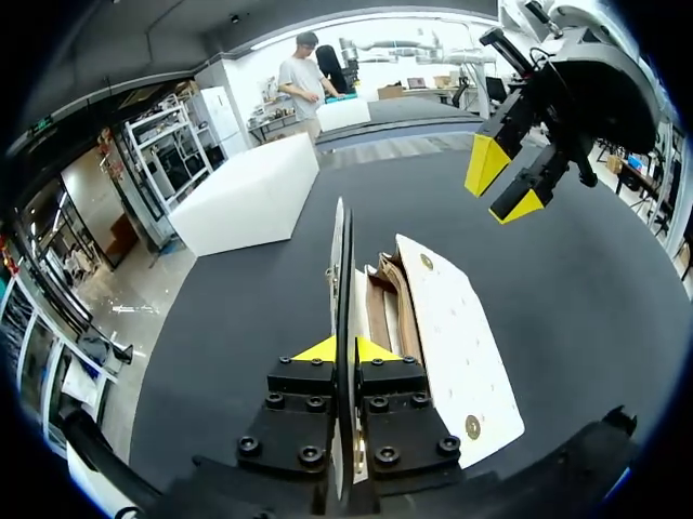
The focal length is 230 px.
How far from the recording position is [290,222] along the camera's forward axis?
0.484 meters

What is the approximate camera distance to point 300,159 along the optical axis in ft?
1.894

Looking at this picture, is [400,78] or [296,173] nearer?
[296,173]

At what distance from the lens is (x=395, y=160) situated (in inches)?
26.54

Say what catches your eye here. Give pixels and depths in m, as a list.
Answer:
- white block [249,201]: 0.422 m

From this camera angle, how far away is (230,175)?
498 mm

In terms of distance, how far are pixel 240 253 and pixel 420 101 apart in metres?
2.178

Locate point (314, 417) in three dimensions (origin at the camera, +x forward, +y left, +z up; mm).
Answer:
(63, 11, -54)

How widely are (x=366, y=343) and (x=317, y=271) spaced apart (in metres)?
0.286

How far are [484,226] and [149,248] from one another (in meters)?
3.781

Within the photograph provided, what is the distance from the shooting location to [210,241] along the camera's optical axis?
0.499 meters

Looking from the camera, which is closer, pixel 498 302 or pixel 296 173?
pixel 498 302

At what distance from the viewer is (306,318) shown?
0.322 metres

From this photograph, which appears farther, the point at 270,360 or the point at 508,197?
the point at 270,360

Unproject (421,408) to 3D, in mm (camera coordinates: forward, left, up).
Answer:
(65, -27, -53)

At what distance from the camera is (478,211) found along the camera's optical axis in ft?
1.321

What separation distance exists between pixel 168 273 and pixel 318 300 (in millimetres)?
2723

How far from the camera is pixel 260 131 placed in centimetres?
427.7
